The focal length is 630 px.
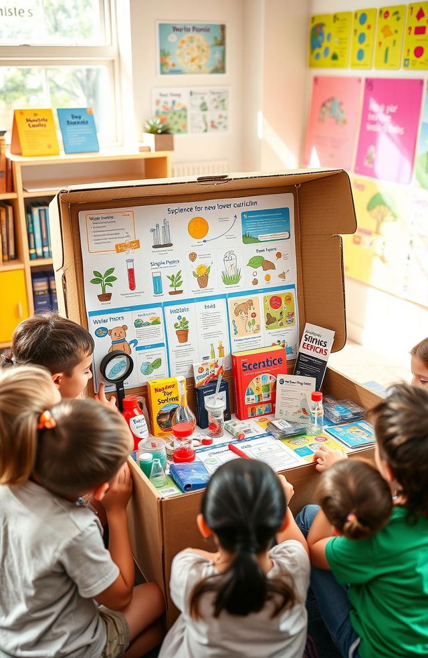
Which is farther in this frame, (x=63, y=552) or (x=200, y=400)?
(x=200, y=400)

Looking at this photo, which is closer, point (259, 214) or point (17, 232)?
point (259, 214)

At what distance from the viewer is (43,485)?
1.23 m

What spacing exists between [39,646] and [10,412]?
46cm

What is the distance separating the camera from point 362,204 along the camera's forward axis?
3.58 meters

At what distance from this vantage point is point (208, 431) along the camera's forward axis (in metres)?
1.84

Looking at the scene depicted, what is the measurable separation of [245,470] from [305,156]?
3287 millimetres

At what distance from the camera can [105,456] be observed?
1213mm

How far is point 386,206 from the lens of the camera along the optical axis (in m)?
3.40

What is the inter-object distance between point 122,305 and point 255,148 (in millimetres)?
2549

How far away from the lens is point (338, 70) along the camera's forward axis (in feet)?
12.0

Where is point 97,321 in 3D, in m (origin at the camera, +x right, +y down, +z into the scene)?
(-0.33, -0.02, 1.76)

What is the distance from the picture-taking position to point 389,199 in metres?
3.38

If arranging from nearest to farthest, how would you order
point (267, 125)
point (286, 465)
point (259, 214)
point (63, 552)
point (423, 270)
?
point (63, 552) < point (286, 465) < point (259, 214) < point (423, 270) < point (267, 125)

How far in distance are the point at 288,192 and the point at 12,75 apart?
2376 mm

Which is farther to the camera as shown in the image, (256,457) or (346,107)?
(346,107)

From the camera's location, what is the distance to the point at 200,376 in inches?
74.6

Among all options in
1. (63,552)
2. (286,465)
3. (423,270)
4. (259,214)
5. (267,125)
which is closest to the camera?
(63,552)

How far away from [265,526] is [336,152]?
10.1 feet

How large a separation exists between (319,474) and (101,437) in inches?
25.8

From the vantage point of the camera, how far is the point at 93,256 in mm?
1729

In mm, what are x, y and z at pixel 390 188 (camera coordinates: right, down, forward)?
(944, -748, 3355)

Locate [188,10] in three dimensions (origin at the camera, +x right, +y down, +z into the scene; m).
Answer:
(-0.15, -1.90, 3.74)
